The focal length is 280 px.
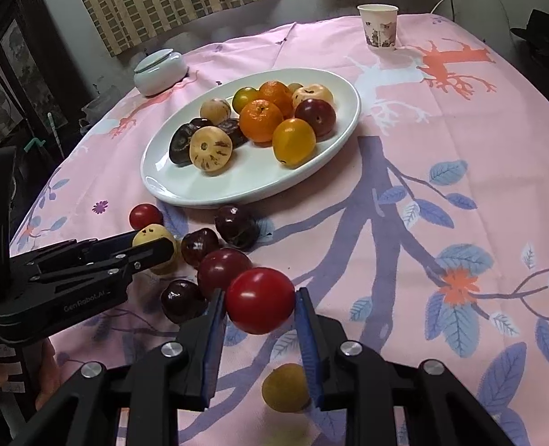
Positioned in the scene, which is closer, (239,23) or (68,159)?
(68,159)

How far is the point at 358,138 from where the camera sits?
0.265 metres

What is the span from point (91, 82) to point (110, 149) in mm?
1443

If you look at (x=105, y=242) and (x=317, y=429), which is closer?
(x=317, y=429)

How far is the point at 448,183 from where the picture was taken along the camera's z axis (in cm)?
19.9

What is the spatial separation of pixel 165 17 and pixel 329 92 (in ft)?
3.984

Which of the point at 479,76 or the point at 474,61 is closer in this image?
the point at 479,76

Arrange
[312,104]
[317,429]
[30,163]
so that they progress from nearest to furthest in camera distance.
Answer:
[317,429], [312,104], [30,163]

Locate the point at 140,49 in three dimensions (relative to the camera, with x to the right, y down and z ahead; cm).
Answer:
(-69.9, -93.0, 114.2)

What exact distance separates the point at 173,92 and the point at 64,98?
138.8 cm

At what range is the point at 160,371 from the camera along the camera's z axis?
62 mm

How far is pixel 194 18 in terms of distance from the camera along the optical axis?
90.6 cm

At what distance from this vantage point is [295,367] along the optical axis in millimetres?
137

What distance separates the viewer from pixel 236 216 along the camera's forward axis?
0.203m

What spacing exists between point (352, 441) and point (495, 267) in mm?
166

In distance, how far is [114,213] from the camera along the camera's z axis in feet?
1.004

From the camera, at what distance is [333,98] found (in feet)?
0.968

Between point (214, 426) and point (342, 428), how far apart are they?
0.076 meters

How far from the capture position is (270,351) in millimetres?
162

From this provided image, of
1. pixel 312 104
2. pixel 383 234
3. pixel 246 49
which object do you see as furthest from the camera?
pixel 246 49

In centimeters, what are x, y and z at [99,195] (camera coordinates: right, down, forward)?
(-25.4, -4.1, 34.7)

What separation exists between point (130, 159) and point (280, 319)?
14.90 inches

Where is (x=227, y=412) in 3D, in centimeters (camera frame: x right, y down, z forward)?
(-2.8, 11.5, 13.9)
